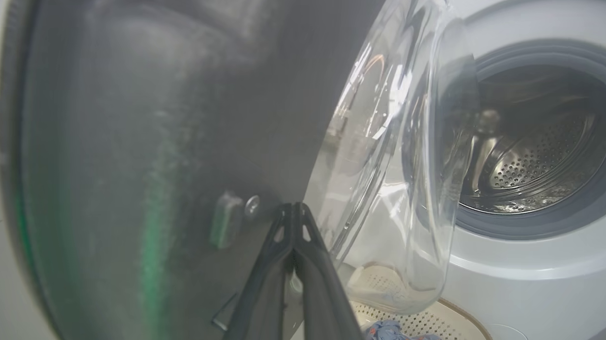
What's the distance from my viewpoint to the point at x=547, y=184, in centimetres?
Roughly 41.3 centimetres from the viewpoint.
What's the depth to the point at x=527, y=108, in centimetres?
Approximately 38.8 centimetres.
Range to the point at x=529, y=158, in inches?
16.5 inches or so.
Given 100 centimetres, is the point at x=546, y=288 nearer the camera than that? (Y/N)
Y
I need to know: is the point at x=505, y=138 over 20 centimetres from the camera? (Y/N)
Y
